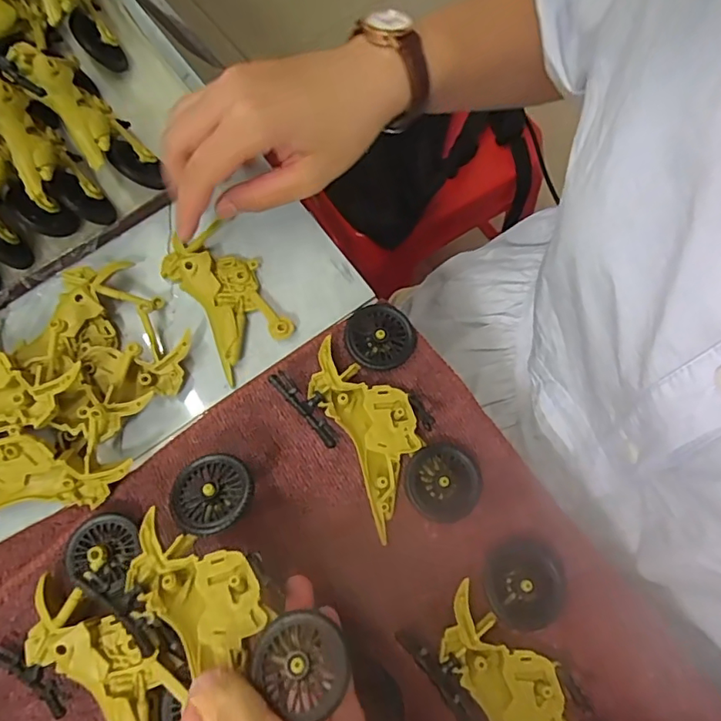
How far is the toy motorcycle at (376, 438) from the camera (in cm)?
27.9
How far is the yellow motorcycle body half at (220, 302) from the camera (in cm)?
31.1
